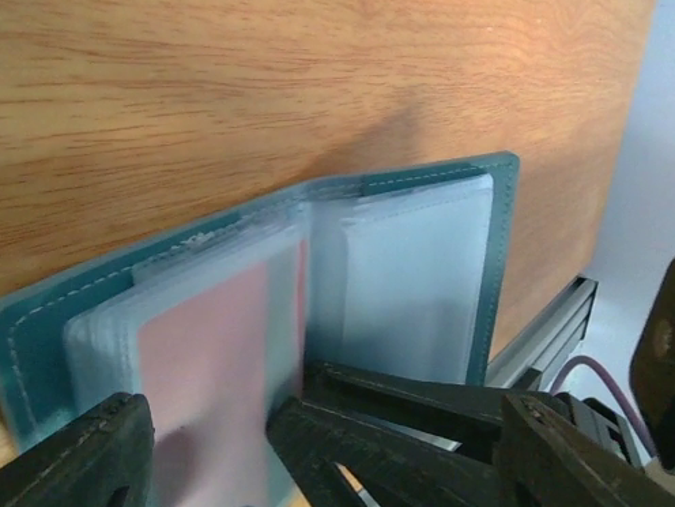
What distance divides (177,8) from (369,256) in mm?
78

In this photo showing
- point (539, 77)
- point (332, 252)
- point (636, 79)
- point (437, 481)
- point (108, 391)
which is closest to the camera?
point (108, 391)

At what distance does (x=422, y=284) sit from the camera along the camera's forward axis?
163mm

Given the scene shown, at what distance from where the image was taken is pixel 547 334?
18.14 inches

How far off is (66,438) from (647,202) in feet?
1.926

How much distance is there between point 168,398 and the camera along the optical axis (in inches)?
4.10

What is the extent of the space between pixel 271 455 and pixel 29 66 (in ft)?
0.370

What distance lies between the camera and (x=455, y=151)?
0.217 metres

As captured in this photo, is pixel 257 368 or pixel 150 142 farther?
pixel 257 368

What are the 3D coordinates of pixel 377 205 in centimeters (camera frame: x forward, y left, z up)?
(14.5, -1.1, 1.3)

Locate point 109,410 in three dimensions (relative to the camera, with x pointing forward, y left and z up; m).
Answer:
(0.084, 0.036, -0.025)

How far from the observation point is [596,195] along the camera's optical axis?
477 mm

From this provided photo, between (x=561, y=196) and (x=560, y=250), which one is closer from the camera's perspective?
(x=561, y=196)

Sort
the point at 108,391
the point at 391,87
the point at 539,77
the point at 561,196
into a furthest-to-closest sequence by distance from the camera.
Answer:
the point at 561,196
the point at 539,77
the point at 391,87
the point at 108,391

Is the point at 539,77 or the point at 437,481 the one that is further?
the point at 539,77

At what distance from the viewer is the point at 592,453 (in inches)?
2.83

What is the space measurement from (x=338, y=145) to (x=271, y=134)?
28 mm

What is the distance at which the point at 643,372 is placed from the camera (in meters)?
0.143

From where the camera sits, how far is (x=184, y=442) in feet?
0.367

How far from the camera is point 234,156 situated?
0.401 feet

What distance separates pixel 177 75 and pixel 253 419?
8.3 cm

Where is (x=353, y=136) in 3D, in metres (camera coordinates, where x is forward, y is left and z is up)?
(0.158, -0.005, 0.035)

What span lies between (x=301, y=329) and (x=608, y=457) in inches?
3.41
